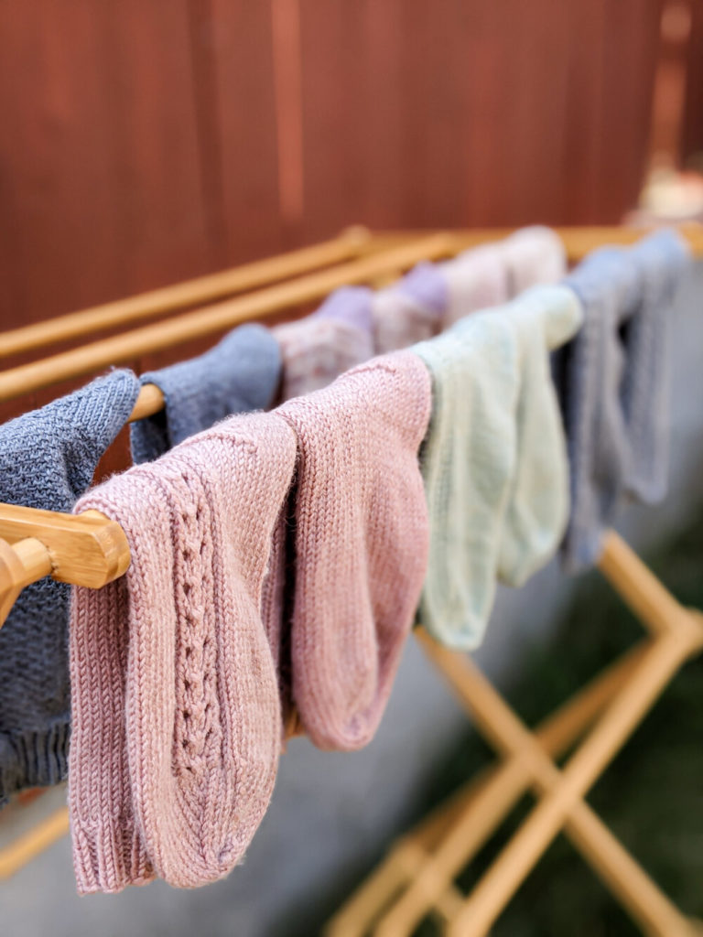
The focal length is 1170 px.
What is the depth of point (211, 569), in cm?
52.0
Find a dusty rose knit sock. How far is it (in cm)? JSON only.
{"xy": [178, 665], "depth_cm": 52.4}
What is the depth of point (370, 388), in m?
0.589
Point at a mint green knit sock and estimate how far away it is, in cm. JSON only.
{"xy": [468, 472], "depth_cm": 69.4}
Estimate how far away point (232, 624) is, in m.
0.530
